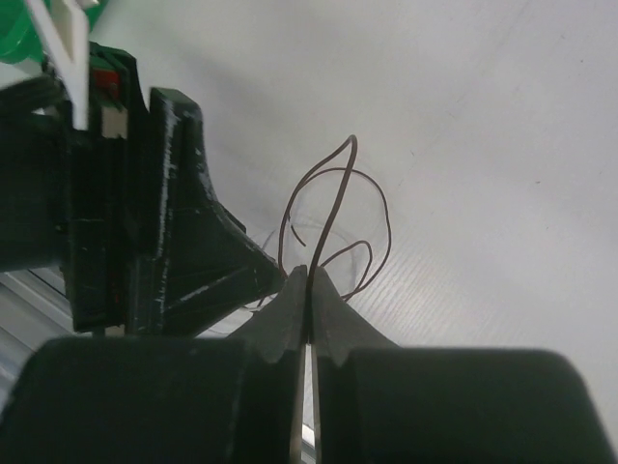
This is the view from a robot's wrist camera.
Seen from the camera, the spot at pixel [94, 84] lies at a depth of 120 millimetres.
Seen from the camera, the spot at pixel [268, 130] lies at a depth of 314 millimetres.
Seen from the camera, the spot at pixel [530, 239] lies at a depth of 308 millimetres.
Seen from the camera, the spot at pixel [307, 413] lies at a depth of 303 millimetres.
